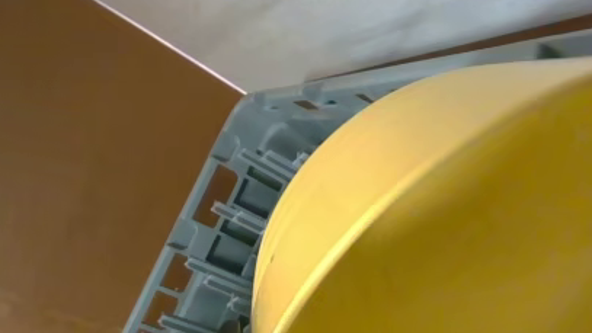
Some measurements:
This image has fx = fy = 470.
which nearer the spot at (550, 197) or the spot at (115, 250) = the spot at (550, 197)
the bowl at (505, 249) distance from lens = 14.1cm
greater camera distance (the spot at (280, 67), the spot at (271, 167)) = the spot at (280, 67)
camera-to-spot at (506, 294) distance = 14.2cm
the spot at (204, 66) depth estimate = 72.7cm
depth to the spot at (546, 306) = 14.0cm
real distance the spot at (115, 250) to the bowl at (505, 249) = 62.3cm
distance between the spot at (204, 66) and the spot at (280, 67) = 17.0cm
